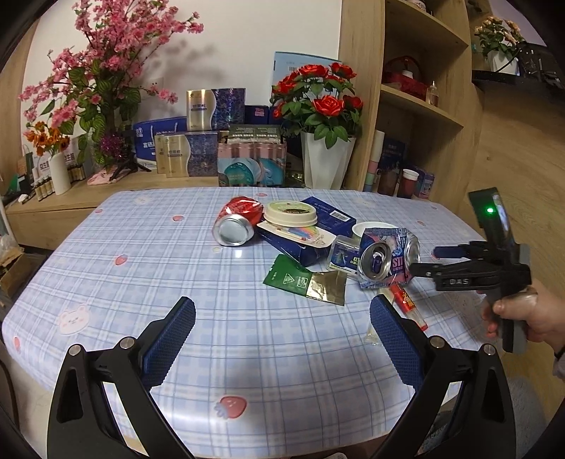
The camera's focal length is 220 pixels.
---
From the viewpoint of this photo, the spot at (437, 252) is 11 in away.
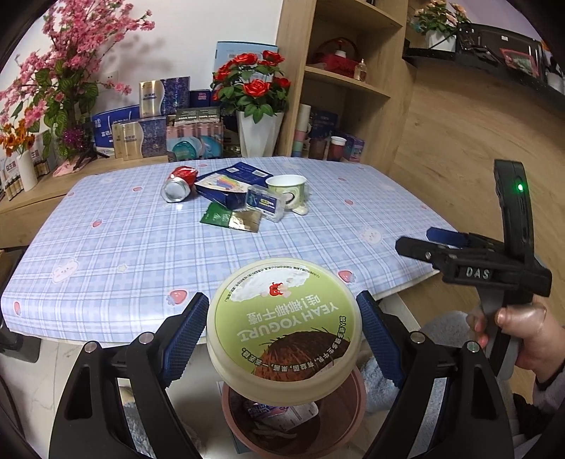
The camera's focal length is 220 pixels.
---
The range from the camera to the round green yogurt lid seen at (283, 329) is 4 in.
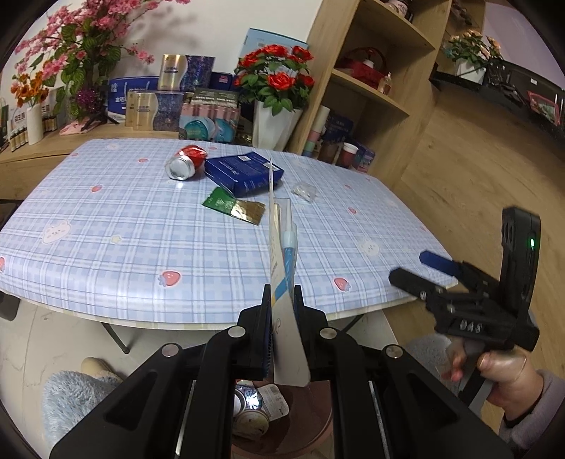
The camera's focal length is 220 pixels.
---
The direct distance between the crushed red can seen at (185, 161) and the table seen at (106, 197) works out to 7 in.
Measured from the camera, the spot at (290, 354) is 3 in away.
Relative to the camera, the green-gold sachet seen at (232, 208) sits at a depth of 15 in.
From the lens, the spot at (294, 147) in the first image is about 31 in away.
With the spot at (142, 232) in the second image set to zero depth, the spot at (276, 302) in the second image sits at -9 in.
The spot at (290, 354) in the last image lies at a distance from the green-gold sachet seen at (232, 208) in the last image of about 13 in.
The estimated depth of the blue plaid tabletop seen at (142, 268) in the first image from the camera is 11 in.
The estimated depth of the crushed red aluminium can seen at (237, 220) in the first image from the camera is 13 in.
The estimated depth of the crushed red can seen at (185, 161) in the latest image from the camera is 15 in.
